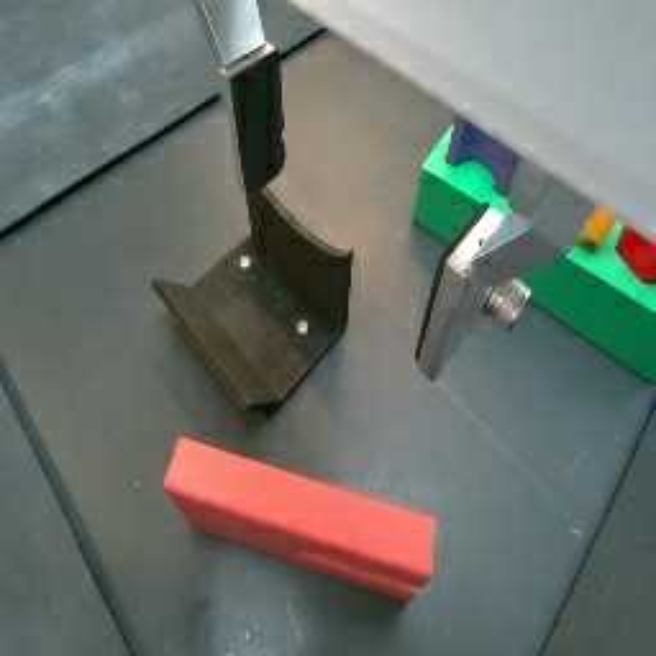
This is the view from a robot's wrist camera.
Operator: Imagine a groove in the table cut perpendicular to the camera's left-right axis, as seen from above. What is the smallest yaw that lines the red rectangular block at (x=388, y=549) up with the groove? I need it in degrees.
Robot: ~79°
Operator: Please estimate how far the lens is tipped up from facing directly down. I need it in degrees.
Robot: ~35°
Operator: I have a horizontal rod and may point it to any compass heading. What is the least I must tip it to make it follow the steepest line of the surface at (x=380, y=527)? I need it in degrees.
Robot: ~1°
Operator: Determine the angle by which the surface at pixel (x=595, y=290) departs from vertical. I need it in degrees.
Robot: ~1°
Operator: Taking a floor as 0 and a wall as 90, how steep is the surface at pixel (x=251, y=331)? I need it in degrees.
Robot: ~0°
